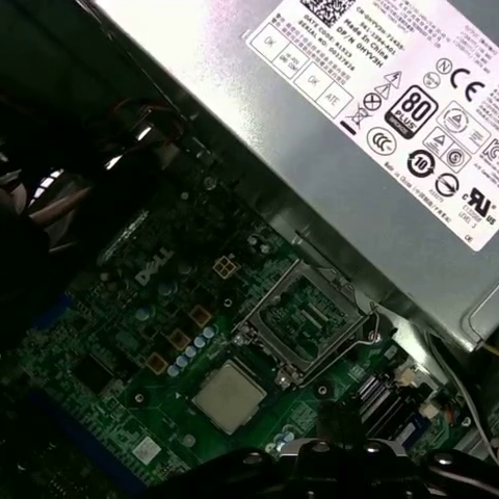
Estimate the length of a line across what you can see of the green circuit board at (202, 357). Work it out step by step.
Real size ≈ 15.6 cm
Edges: (116, 457), (293, 252)
Apparent size = √((293 − 116)² + (457 − 252)²) = 271 px
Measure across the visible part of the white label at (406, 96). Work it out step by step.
Real size ≈ 4.2 cm
Edges: (361, 147), (472, 25)
Apparent size = √((472 − 361)² + (147 − 25)²) = 165 px
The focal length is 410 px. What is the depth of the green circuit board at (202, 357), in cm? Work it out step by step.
Depth = focal length × real size ÷ apparent size = 410 × 15.6 ÷ 271 = 23.6 cm
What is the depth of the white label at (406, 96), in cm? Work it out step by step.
Depth = focal length × real size ÷ apparent size = 410 × 4.2 ÷ 165 = 10.4 cm
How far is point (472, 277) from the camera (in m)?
0.101
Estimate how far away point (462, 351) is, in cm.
25.1
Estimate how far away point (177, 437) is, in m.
0.237
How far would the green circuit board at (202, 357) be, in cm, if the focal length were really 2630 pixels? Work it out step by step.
Depth = focal length × real size ÷ apparent size = 2630 × 15.6 ÷ 271 = 151.4 cm
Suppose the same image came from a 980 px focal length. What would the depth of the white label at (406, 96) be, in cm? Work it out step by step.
Depth = focal length × real size ÷ apparent size = 980 × 4.2 ÷ 165 = 24.9 cm
